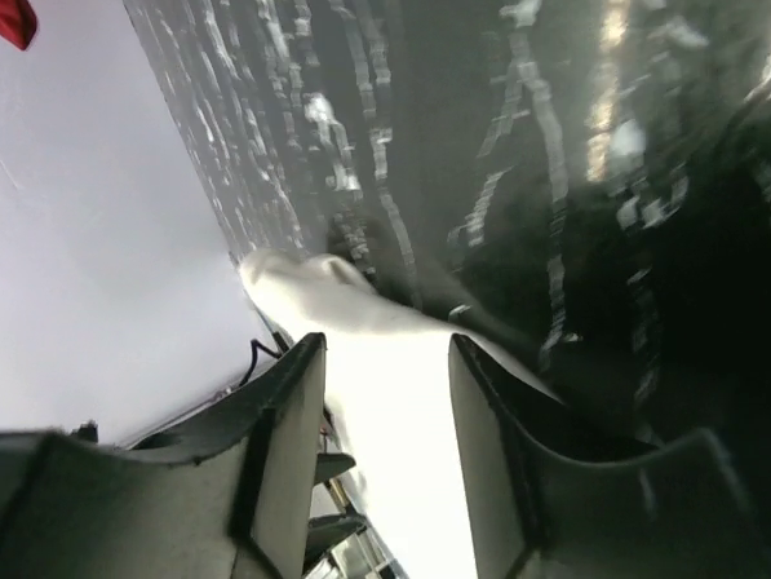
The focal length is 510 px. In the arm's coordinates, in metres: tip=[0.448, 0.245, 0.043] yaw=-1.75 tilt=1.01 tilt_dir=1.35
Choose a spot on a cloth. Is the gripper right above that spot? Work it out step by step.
Cloth: pixel (385, 384)
Where the gripper would land: (471, 295)
Gap right in the picture: about -0.022 m
Gap up in the picture: about -0.069 m
Picture right, in the arm's axes = (cos(yaw), sin(yaw)) = (cos(-1.75), sin(-1.75)) = (-0.178, -0.984)
Picture up, in the arm's axes = (-sin(yaw), cos(yaw)) = (0.984, -0.178)
Move = gap right * picture right + gap up * picture up = -0.022 * (-0.178, -0.984) + (-0.069) * (0.984, -0.178) = (-0.064, 0.034) m
New position = tip + move = (0.448, 0.245) + (-0.064, 0.034) = (0.384, 0.279) m
Length of the move = sqrt((-0.064)^2 + 0.034^2) = 0.072 m
Lined up (within 0.02 m)? 0.072 >= 0.02, so no
